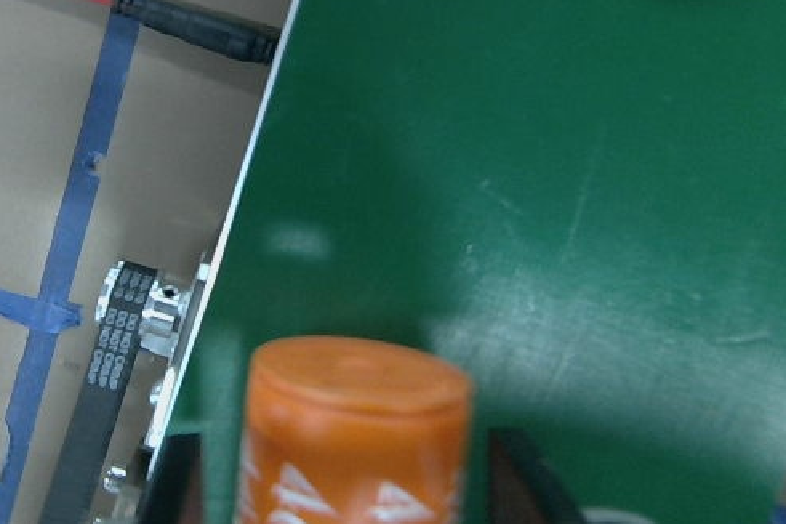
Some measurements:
Robot, is the orange cylinder at <356, 423> under 2 in from your finger tips?
A: No
B: Yes
B
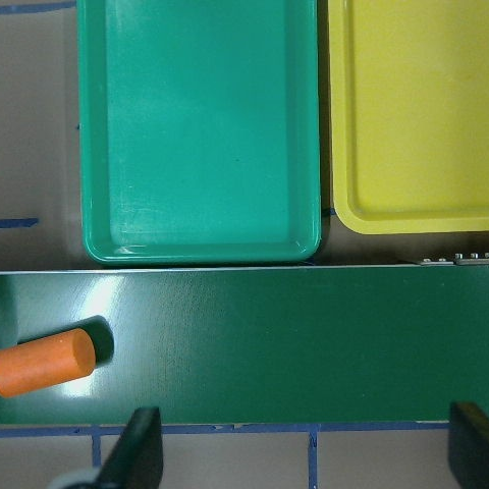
Robot, is the orange cylinder at <51, 361> under 8 in from your finger tips?
A: Yes
B: No
B
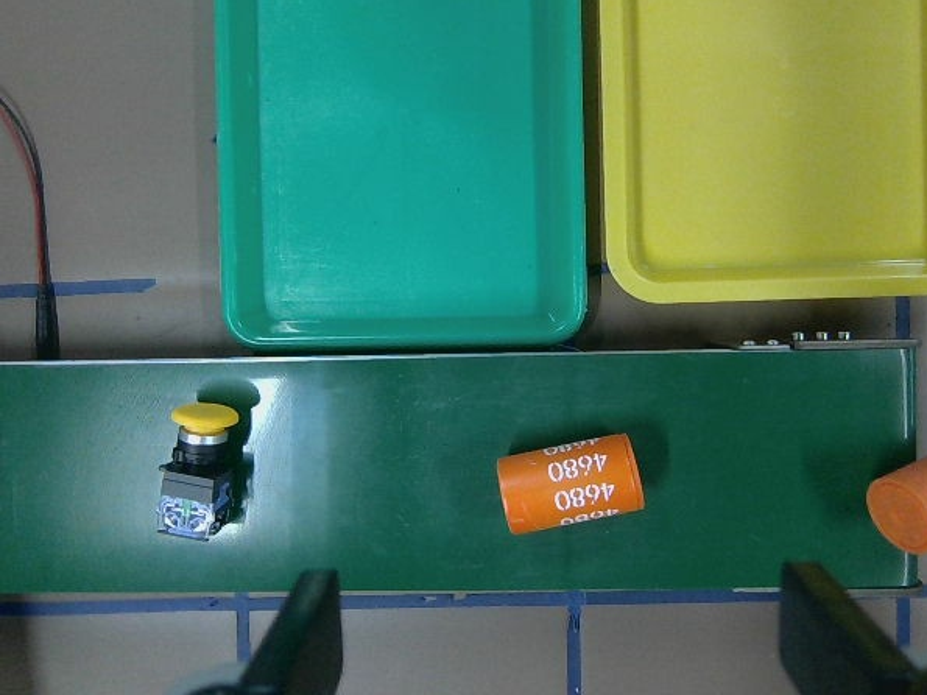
Robot, is the orange cylinder at <586, 480> under 4.5 in from your finger tips?
A: Yes
B: No
B
